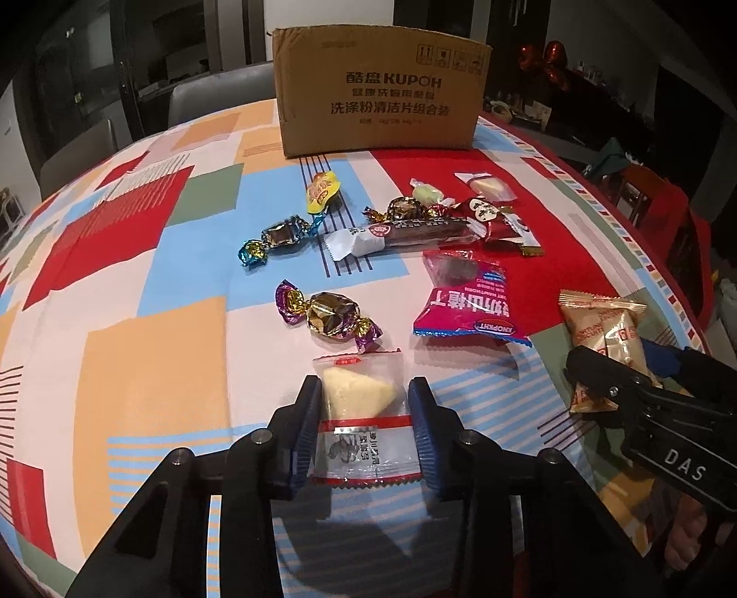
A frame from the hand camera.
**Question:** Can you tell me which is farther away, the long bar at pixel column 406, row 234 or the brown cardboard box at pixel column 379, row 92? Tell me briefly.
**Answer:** The brown cardboard box, it's more distant.

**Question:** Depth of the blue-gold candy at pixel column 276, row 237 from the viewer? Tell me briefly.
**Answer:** About 16.7 cm.

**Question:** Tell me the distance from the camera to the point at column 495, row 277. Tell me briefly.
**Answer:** 13.9 cm, roughly.

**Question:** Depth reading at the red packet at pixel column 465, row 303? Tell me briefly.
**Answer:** Around 12.8 cm.

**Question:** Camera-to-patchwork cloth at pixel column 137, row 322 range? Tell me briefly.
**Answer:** Estimated at 14.3 cm.

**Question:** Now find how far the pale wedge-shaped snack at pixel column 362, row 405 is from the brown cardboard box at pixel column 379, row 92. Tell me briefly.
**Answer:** Roughly 28.4 cm.

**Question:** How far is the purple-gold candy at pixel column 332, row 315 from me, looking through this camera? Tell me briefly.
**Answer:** Depth: 13.2 cm.

